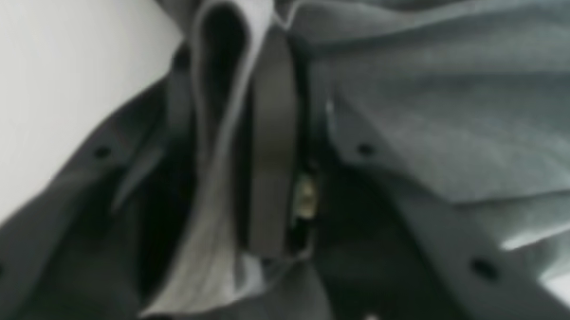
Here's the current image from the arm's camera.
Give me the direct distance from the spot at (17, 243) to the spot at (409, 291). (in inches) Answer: It's about 1.9 in.
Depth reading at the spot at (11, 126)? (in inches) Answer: 4.1 in from the camera.
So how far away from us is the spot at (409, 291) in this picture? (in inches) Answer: Somewhere near 2.7 in.
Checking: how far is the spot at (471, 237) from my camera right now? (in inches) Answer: 2.7 in or so.
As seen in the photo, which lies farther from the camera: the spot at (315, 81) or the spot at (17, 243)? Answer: The spot at (315, 81) is deeper.
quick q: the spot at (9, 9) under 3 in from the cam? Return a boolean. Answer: False
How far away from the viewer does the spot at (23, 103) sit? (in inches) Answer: Depth: 4.1 in.
